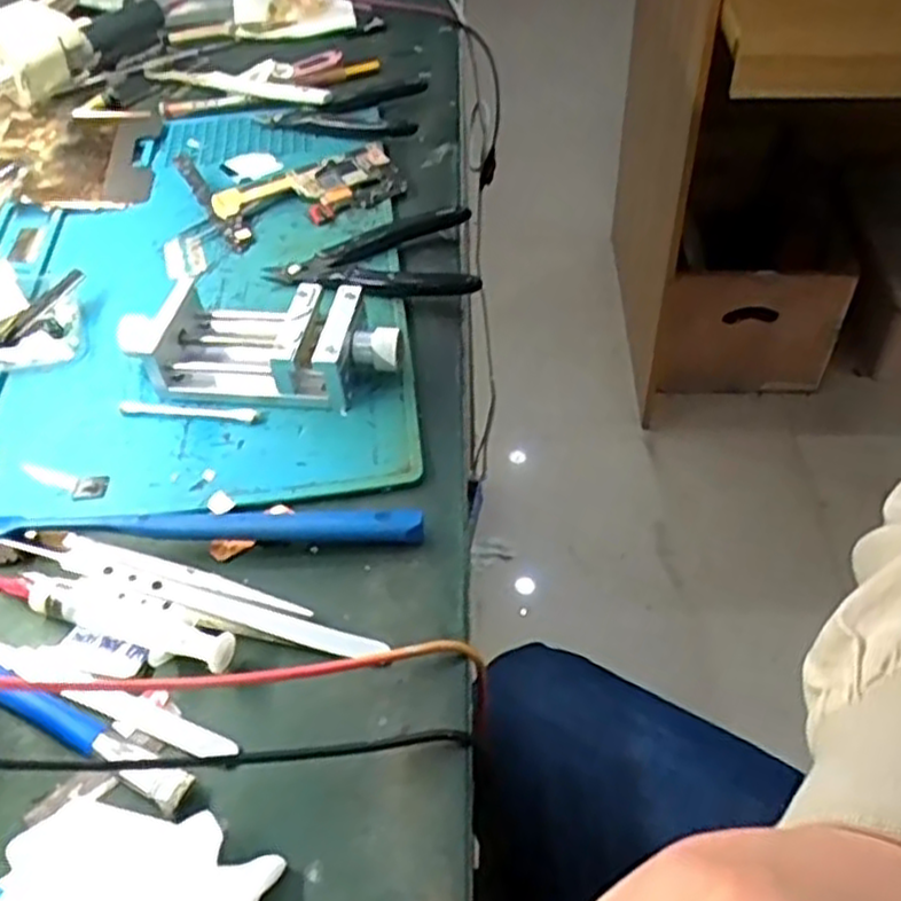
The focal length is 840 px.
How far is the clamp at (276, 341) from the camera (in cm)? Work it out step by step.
Edge pixels: (116, 335), (402, 352)
Actual size parallel to the image plane: about 14.0 cm
Size in the image = sqrt((402 - 116)^2 + (352 - 335)^2) = 287 px
Distance from the camera = focal length * actual size / size in the image = 840 * 14.0 / 287 = 41.0 cm
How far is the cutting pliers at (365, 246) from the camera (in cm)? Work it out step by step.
Edge pixels: (265, 275), (481, 287)
Actual size parallel to the image plane: about 12.2 cm
Size in the image = sqrt((481 - 265)^2 + (287 - 275)^2) = 216 px
Distance from the camera = focal length * actual size / size in the image = 840 * 12.2 / 216 = 47.4 cm
